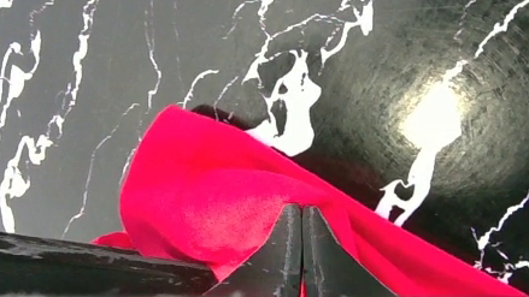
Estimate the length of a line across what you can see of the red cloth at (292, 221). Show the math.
Real size ~ 16.0 cm
Endpoints: (128, 172), (515, 288)
Apparent size = sqrt((515 - 128)**2 + (288 - 172)**2) = 404 px
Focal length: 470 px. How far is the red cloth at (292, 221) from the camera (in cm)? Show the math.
Depth = focal length * real size / apparent size = 470 * 16.0 / 404 = 18.6 cm
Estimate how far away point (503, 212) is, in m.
0.147
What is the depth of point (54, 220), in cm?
26.7
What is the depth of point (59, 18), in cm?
24.8
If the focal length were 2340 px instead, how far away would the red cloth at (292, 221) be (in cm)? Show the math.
Depth = focal length * real size / apparent size = 2340 * 16.0 / 404 = 92.7 cm
